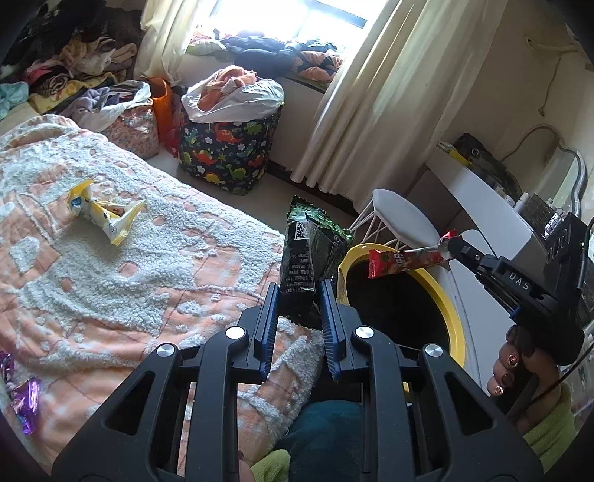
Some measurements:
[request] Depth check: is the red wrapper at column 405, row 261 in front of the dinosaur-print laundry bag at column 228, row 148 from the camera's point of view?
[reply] Yep
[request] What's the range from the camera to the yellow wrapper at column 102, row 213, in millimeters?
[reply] I'd estimate 185 millimeters.
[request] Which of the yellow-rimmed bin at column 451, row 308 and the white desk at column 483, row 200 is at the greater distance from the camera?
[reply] The white desk.
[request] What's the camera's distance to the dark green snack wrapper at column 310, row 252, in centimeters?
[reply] The depth is 12.1 centimeters.
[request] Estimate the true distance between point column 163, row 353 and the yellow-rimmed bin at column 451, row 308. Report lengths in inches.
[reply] I get 17.7 inches.
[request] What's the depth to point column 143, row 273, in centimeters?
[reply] Roughly 19.2 centimeters from the viewpoint.
